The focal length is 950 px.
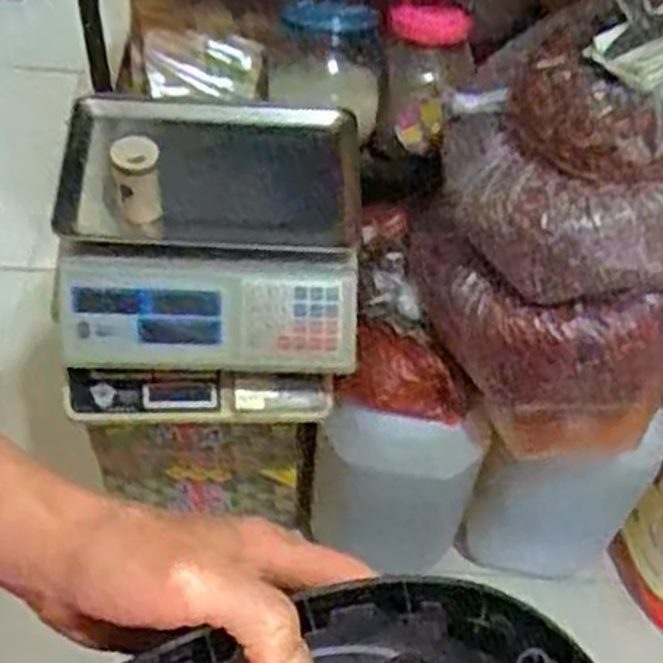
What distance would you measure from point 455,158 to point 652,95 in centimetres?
24.0

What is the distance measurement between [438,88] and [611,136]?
36.3cm

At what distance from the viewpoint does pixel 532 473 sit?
1294 millimetres

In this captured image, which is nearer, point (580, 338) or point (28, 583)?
point (28, 583)

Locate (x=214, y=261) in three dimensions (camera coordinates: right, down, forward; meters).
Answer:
(-0.128, -0.074, 1.060)

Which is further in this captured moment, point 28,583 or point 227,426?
point 227,426

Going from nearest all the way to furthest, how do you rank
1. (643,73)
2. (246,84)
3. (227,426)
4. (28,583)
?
(28,583), (643,73), (227,426), (246,84)

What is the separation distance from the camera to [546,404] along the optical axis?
1.139 m

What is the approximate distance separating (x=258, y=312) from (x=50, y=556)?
0.735 metres

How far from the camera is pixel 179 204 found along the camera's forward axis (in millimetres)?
1222

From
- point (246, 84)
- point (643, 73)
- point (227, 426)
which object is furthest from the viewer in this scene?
point (246, 84)

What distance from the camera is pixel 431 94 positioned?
4.273 ft

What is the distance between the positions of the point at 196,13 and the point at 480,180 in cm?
52.2

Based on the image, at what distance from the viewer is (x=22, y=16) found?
2.127 m

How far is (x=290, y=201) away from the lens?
1251 millimetres

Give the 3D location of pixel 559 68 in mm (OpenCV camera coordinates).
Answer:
(244, -276, 1067)

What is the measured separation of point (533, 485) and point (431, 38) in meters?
0.611

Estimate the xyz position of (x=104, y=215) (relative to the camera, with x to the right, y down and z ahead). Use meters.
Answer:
(-0.249, -0.123, 1.075)

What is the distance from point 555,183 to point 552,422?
0.989 ft

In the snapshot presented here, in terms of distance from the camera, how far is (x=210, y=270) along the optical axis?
3.479 feet

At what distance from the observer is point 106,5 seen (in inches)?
80.67

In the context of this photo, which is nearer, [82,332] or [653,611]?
[82,332]

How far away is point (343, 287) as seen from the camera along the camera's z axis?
109.5 cm
